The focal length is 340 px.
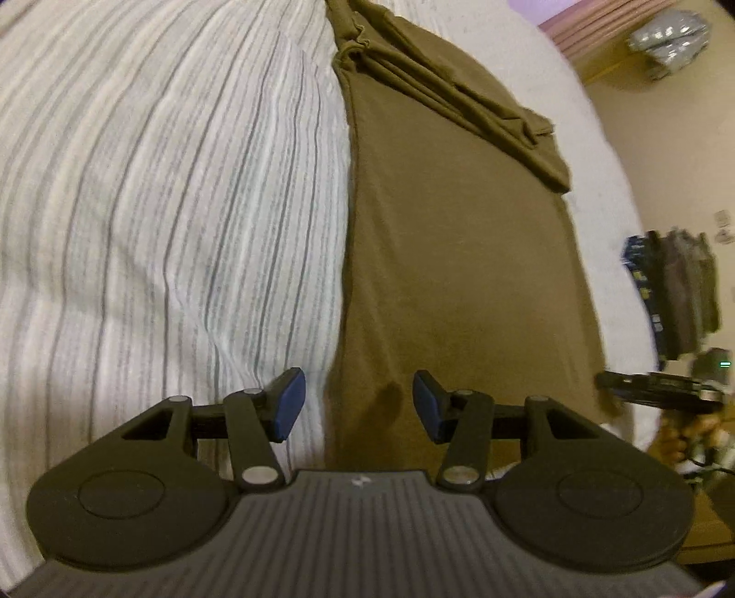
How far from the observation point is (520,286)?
0.248 meters

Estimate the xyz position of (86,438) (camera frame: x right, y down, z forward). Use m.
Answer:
(-0.093, 0.046, 0.083)

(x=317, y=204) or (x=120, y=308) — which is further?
(x=317, y=204)

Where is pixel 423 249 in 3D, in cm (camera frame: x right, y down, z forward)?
(3.8, -3.1, 19.7)

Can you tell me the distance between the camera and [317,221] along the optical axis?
0.516 feet

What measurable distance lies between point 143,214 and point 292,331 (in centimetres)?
7.7

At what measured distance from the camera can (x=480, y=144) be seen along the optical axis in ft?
0.921

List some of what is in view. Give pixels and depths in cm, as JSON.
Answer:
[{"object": "striped bed", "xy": [161, 207], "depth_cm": 11.5}, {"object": "olive garment", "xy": [459, 256], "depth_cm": 21.3}]

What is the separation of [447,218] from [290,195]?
110 millimetres

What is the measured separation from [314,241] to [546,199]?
1.018ft

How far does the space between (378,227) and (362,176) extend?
32 mm

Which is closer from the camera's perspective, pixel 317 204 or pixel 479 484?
pixel 479 484

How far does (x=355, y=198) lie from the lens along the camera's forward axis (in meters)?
0.181

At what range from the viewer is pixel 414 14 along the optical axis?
1.054ft

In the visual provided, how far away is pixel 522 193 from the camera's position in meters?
0.298

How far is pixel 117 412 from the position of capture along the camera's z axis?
0.298 feet

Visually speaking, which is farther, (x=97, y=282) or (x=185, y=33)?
(x=185, y=33)

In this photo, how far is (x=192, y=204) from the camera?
0.123 meters
